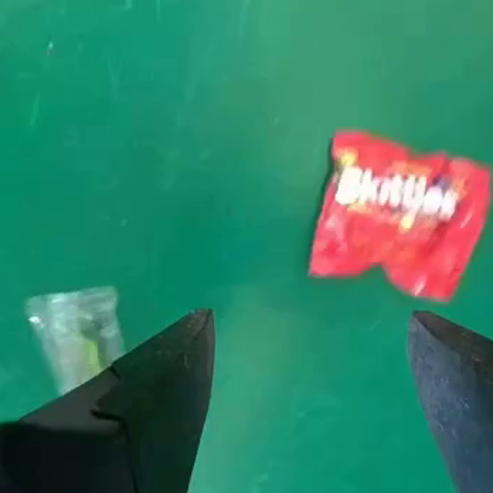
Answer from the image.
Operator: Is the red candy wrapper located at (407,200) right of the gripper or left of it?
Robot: right
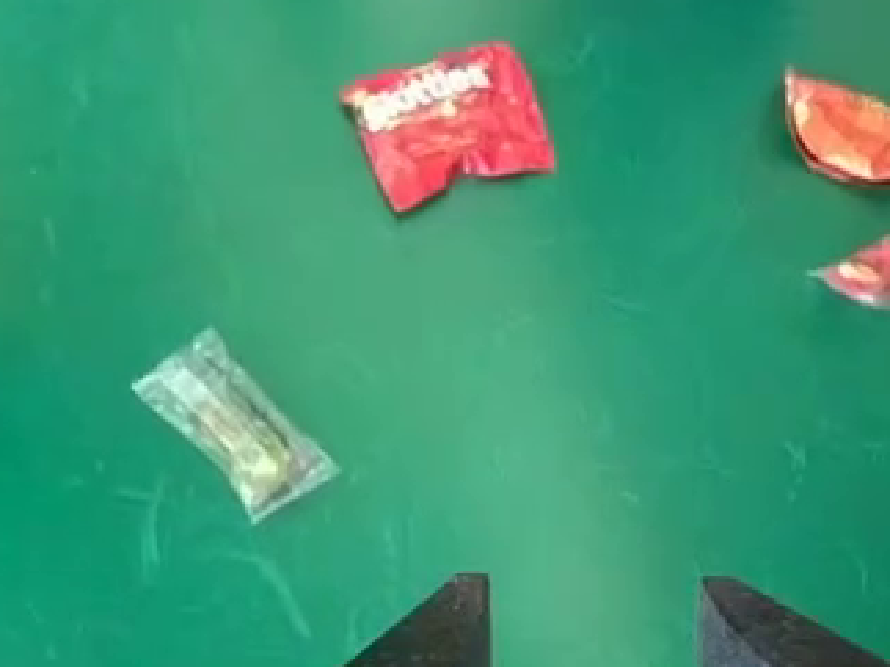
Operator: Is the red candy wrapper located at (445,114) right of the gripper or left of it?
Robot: left
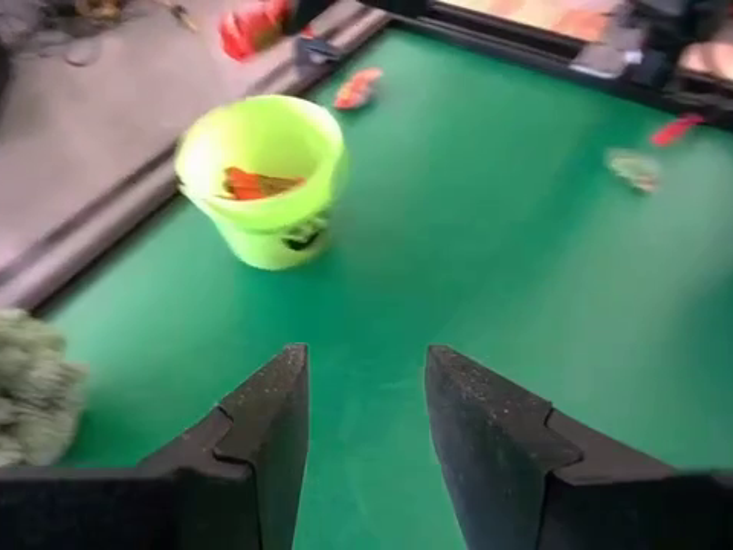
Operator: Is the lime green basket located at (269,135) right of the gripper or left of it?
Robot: left
